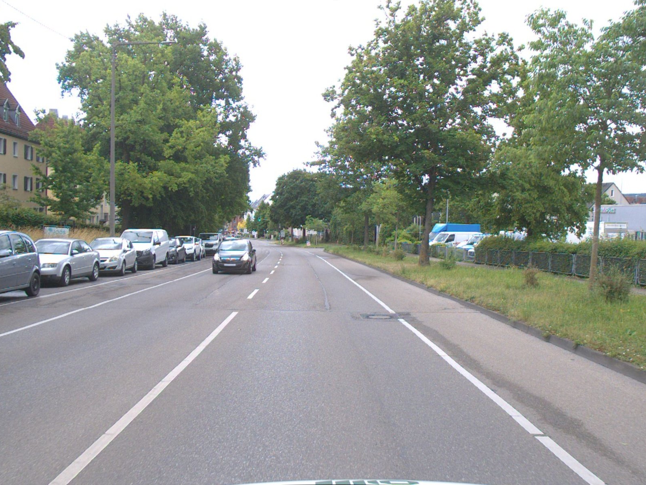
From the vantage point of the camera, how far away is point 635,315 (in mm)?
10663

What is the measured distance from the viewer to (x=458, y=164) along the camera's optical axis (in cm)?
2824

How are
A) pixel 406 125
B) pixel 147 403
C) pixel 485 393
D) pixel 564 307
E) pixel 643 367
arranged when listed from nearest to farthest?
pixel 147 403 → pixel 485 393 → pixel 643 367 → pixel 564 307 → pixel 406 125

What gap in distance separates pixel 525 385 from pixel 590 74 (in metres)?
8.59

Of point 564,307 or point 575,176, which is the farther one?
point 575,176

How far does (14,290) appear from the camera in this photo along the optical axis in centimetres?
1574

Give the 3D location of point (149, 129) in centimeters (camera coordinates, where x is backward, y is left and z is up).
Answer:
(-4665, 1238, 766)

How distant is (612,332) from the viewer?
31.5 ft

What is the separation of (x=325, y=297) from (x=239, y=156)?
53.2 metres

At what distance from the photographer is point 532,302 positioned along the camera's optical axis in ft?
44.8

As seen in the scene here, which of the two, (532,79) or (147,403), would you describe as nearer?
(147,403)

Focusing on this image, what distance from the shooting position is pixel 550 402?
634 cm

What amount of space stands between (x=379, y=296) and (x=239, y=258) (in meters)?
12.0

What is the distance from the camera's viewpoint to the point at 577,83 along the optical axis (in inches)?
507

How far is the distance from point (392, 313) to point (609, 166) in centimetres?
517

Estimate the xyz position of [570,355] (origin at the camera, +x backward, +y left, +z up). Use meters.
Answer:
(-9.12, -3.48, -1.52)

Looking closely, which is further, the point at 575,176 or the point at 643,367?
the point at 575,176

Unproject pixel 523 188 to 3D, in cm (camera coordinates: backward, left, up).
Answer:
(-3407, -1050, 271)

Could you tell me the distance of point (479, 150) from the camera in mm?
27863

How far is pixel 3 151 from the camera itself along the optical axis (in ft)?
188

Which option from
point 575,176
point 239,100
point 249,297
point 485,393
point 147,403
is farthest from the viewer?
point 239,100

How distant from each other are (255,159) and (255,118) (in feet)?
17.4

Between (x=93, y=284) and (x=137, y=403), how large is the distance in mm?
16474
